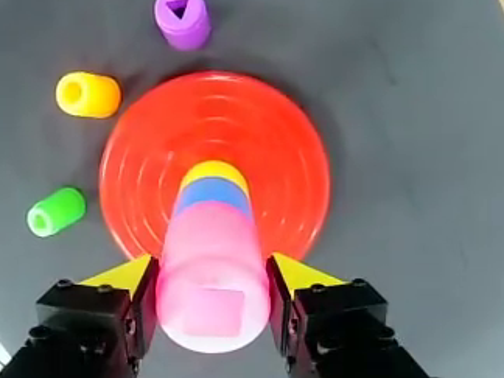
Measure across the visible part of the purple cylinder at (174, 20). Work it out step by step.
Actual size ≈ 3.1 cm
Edge pixels: (157, 26), (206, 10)
Size in the image = sqrt((206 - 157)^2 + (26 - 10)^2) = 52 px
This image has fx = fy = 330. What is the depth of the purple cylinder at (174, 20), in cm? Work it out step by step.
Depth = focal length * actual size / size in the image = 330 * 3.1 / 52 = 19.7 cm
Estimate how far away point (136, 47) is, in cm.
23.9
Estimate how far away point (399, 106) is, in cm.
24.0
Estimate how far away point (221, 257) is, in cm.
9.5
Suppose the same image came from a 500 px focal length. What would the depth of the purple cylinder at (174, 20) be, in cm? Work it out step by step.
Depth = focal length * actual size / size in the image = 500 * 3.1 / 52 = 29.8 cm
